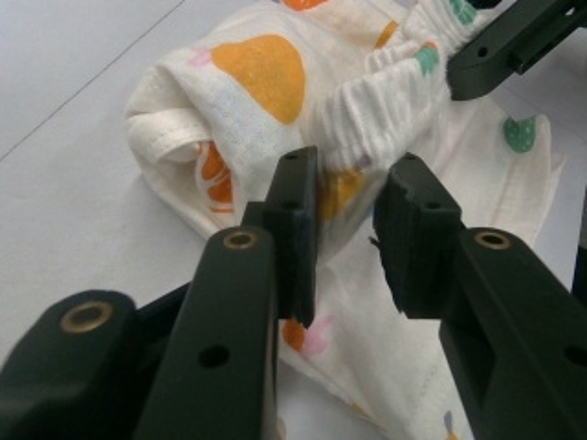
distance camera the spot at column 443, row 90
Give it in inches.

About 4.3in

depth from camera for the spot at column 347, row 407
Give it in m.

About 0.119m

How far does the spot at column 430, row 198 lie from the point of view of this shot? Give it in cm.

About 7.6cm

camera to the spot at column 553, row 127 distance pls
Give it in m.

About 0.192m

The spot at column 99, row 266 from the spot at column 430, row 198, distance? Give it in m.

About 0.096m

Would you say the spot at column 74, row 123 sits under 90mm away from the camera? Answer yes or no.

No

